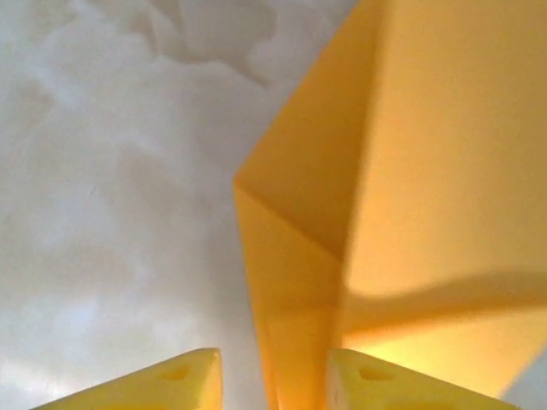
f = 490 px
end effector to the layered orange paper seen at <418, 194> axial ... 65 mm
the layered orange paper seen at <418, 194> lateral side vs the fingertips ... right
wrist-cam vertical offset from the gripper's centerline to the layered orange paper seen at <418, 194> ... up 6 mm
